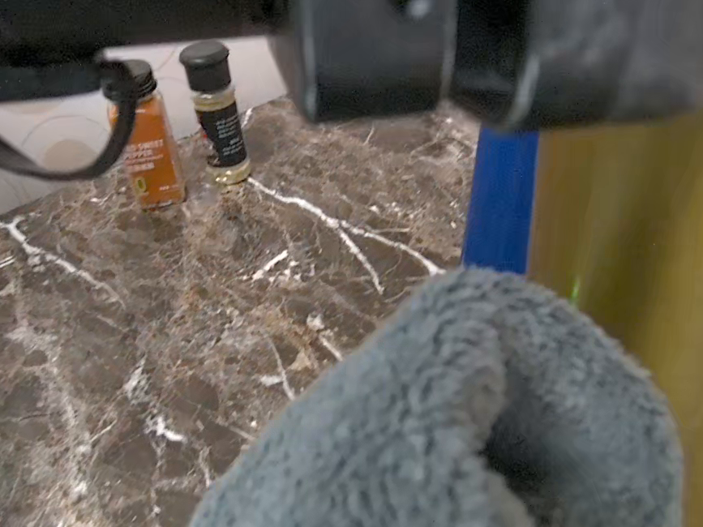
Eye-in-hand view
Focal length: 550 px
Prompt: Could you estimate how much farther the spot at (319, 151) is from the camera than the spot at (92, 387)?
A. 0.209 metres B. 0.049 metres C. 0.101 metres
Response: A. 0.209 metres

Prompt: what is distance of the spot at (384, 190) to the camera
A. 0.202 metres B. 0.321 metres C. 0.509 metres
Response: C. 0.509 metres

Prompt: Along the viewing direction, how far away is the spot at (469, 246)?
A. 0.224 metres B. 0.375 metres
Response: B. 0.375 metres

